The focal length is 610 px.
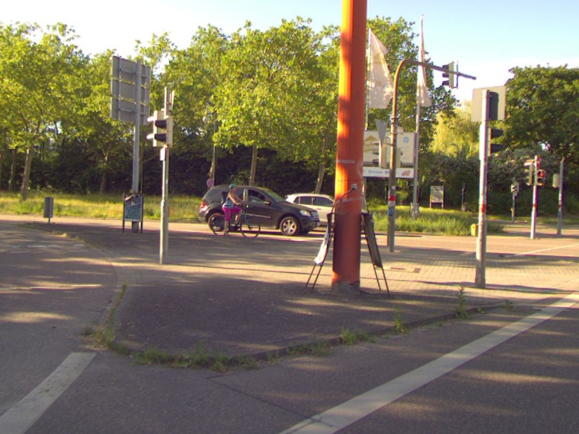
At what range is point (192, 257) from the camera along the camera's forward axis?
1333 centimetres

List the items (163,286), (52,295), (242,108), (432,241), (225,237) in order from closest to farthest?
(52,295) → (163,286) → (225,237) → (432,241) → (242,108)

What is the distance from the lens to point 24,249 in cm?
1337

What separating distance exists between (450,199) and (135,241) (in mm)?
47449

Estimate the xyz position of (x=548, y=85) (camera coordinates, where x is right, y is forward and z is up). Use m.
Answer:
(23.32, 60.34, 11.72)

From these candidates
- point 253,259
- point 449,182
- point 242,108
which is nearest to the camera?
point 253,259

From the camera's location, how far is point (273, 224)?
22.7 metres

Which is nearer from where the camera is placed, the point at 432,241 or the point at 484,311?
the point at 484,311

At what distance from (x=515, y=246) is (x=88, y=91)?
38.3 metres

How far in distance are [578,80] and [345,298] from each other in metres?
56.5

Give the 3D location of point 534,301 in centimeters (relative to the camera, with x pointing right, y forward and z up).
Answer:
(370, 1017, -124)

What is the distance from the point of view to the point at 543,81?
6064 centimetres

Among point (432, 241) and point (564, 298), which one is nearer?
point (564, 298)

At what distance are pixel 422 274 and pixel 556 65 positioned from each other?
55856 mm

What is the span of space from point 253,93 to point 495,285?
21.2 metres

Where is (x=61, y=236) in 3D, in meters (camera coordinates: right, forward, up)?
(-6.57, 16.78, -0.56)

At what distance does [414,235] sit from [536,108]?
144 feet

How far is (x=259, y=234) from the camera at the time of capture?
21170mm

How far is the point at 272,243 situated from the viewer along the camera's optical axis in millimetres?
17532

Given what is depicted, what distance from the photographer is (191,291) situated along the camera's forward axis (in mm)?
8615

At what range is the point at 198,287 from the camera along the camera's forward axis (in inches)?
355

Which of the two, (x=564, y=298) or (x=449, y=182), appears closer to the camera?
(x=564, y=298)

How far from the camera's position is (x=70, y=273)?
33.8ft
